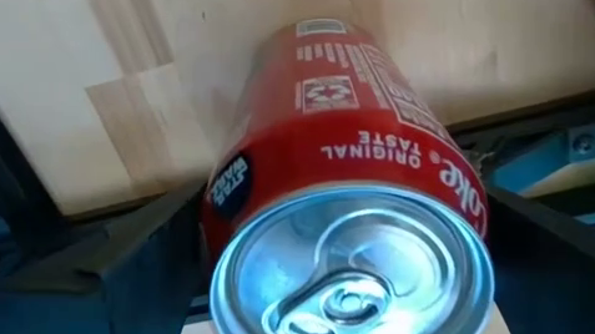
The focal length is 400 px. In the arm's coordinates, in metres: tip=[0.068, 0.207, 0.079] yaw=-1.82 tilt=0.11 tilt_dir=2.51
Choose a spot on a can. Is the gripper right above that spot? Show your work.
Can: pixel (346, 208)
Going straight down, the gripper lands at: (346, 195)
Offset right in the picture ≈ -0.002 m
Offset up in the picture ≈ 0.019 m, after correcting for the viewing angle (in raw pixels, the point is below the landing spot)
Picture right, in the arm's axes = (cos(yaw), sin(yaw)) = (cos(-1.82), sin(-1.82)) = (-0.247, -0.969)
Picture up, in the arm's axes = (-sin(yaw), cos(yaw)) = (0.969, -0.247)
Move = offset right · picture right + offset up · picture up = -0.002 · (-0.247, -0.969) + 0.019 · (0.969, -0.247) = (0.019, -0.003) m
Target = tip + move = (0.068, 0.207) + (0.019, -0.003) = (0.087, 0.204) m
Length of the move = √(0.019² + (-0.003)²) = 0.019 m
Lined up (within 0.02 m)? 0.019 < 0.02, so yes
